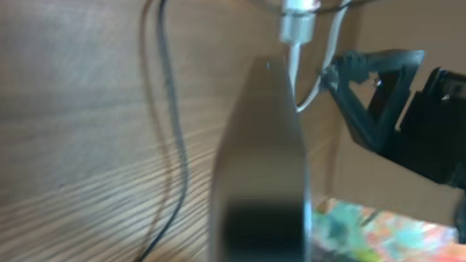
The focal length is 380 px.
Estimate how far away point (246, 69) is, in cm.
42.8
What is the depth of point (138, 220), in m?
0.32
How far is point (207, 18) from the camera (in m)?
0.34
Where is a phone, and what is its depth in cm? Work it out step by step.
Location: (263, 221)
Endpoints: (210, 228), (309, 224)
Span in the image = sqrt((309 - 210)**2 + (228 - 224)**2) = 99 px
True span ~ 1.4 cm
Distance from the camera = focal length * true span / span in the image = 380 * 1.4 / 99 = 5.4 cm
